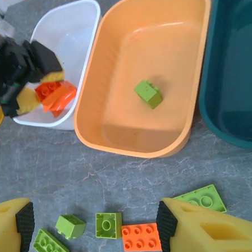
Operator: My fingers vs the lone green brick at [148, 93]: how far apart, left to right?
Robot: right 7.5 centimetres
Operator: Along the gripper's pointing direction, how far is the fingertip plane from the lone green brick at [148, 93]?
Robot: approximately 22.6 centimetres
